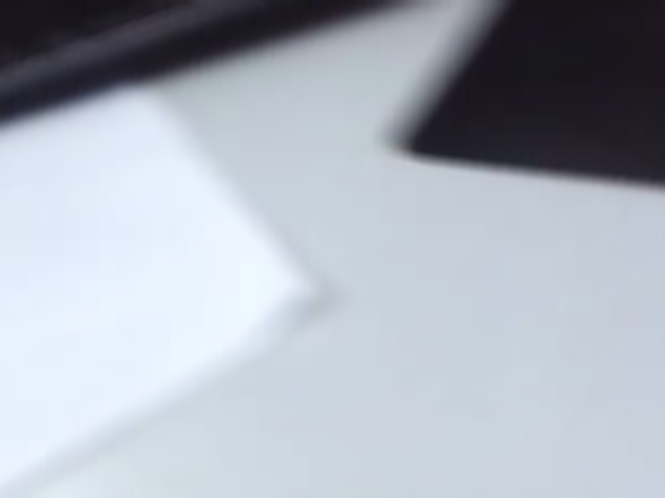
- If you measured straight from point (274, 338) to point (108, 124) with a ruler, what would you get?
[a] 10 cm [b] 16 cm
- [b]
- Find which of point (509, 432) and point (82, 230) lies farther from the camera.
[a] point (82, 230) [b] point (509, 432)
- [a]
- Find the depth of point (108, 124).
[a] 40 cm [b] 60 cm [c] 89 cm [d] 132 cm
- [a]
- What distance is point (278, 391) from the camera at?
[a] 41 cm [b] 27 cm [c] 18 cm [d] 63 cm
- [b]
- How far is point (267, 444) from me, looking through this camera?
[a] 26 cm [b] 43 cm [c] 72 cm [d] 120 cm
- [a]
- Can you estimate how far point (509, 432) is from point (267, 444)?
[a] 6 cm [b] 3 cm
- [a]
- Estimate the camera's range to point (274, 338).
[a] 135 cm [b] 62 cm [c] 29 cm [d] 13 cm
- [c]
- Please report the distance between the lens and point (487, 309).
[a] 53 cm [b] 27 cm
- [b]
